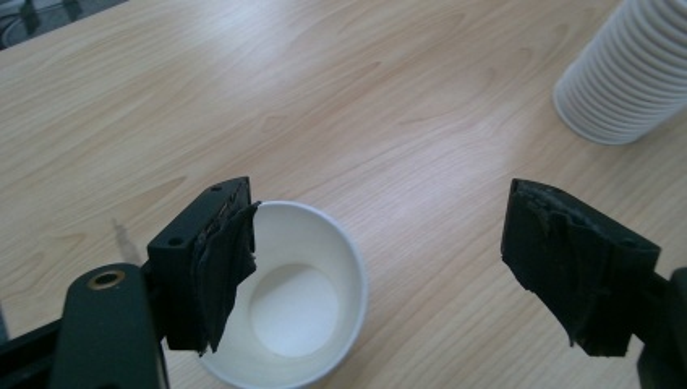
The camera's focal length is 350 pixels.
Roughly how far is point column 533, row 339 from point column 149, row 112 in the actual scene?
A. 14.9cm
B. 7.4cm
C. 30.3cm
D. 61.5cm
C
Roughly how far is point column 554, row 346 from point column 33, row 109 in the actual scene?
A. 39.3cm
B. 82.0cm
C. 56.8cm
A
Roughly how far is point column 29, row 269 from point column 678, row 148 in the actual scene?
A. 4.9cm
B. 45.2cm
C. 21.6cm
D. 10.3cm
B
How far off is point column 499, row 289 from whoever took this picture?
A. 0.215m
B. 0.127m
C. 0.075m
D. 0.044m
A
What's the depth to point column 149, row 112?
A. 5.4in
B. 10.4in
B
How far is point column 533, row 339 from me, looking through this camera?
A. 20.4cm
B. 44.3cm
A
